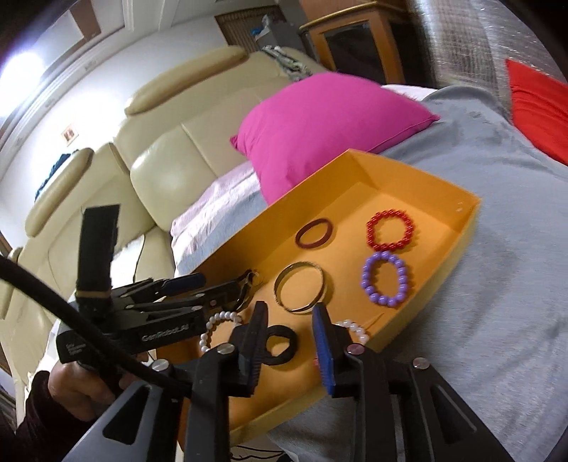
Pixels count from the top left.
Of the two, the orange tray at column 458, row 245 and the point at column 396, row 232, the farther is the point at column 396, row 232.
Between the point at column 198, row 211 and the point at column 384, row 120, the one closer to the camera is the point at column 384, row 120.
In this image, the depth of the point at column 215, row 263 is roughly 27 cm.
From the camera's viewpoint, the farther of the point at column 243, row 370 and the point at column 225, row 128 is the point at column 225, row 128.
The straight-line distance between the point at column 198, row 211 and the orange tray at column 458, row 245 is 54 cm.
The depth of the point at column 402, row 229 is 23 cm.
